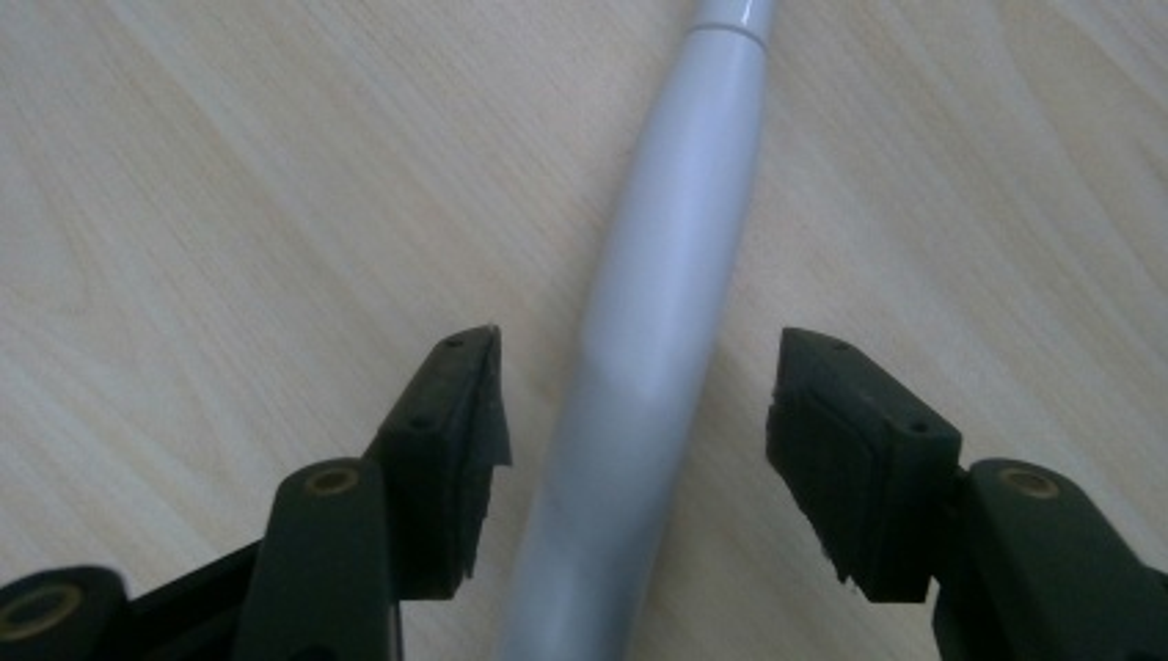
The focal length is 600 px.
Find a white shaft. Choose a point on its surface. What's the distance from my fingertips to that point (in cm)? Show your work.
Where the fingertips would meet: at (630, 365), depth ≈ 11.2 cm
White shaft: at (668, 265), depth ≈ 10.9 cm
Ahead = object depth − fingertip depth = 10.9 − 11.2 = -0.3 cm
Right of the fingertips ≈ 0.7 cm
Down from the fingertips ≈ -1.8 cm
Distance = √(ahead² + right² + down²) = √((-0.3)² + 0.7² + (-1.8)²) = 2.0 cm
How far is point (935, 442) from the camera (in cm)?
6.7
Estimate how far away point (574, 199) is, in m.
0.13
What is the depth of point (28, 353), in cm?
13.3
